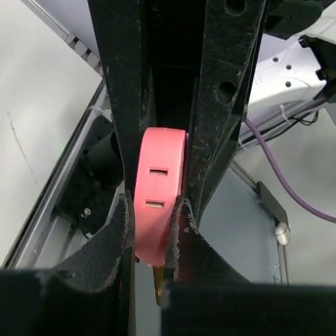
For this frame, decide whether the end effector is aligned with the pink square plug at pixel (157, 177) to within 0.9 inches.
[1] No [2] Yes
2
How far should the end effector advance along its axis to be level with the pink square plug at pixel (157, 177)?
6 millimeters
